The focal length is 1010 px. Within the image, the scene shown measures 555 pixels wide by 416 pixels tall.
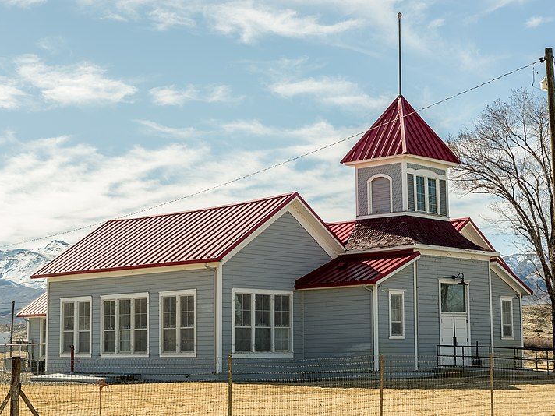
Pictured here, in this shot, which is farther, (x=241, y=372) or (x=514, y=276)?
(x=514, y=276)

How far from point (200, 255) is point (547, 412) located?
1331 centimetres

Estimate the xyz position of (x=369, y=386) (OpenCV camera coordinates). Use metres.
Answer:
(2.79, 5.41, 30.39)

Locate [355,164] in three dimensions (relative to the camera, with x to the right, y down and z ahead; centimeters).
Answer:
(310, -173, 4020)

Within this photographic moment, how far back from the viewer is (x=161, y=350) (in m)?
35.1

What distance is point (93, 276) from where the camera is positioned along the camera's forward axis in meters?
38.0

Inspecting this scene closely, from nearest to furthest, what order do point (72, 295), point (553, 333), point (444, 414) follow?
point (444, 414), point (72, 295), point (553, 333)

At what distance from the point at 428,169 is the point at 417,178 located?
80 centimetres

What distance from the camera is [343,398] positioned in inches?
1072

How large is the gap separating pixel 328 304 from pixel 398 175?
651 cm

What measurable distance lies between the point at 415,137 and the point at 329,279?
308 inches

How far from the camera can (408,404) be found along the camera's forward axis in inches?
1025

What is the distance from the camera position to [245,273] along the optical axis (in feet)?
112

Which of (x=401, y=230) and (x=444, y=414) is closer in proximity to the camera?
(x=444, y=414)

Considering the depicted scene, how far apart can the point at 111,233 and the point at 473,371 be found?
15.8m

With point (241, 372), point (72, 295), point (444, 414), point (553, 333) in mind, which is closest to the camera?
point (444, 414)

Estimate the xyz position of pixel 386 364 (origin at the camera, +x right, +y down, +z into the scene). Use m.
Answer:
(3.68, 5.29, 34.04)

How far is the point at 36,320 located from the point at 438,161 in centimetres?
2572

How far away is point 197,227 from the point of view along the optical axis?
37.2 m

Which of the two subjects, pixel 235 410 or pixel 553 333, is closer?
pixel 235 410

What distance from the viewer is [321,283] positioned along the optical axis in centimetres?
3499

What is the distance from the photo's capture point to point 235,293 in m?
33.7

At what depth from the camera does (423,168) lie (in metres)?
39.6
